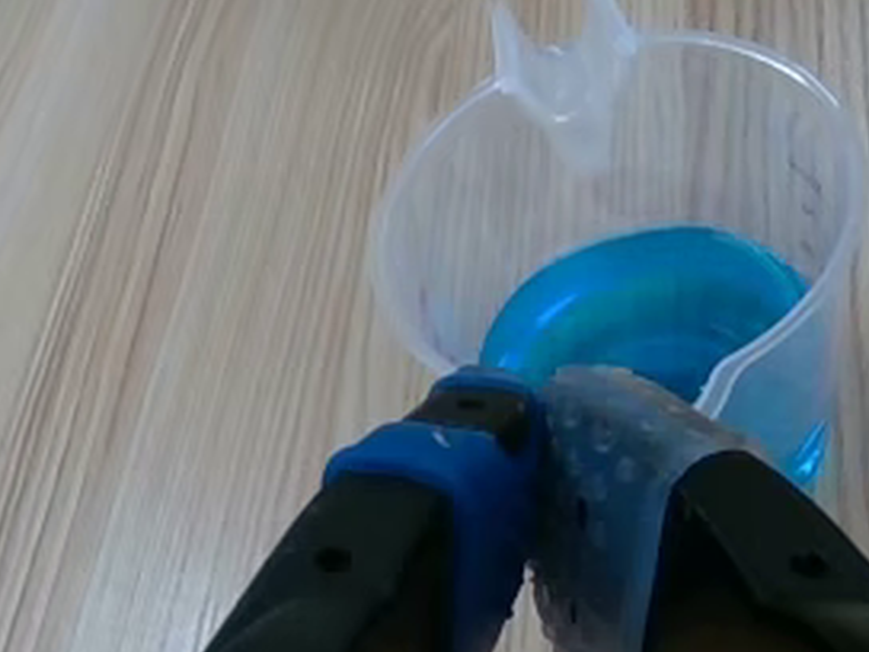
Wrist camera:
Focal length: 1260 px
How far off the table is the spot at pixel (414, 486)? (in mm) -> 184
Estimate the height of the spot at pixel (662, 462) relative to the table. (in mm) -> 176
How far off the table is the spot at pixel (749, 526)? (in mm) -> 180
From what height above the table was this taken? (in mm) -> 260
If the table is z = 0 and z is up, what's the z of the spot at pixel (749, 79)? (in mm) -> 83
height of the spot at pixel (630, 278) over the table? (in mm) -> 34
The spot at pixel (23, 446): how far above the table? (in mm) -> 0
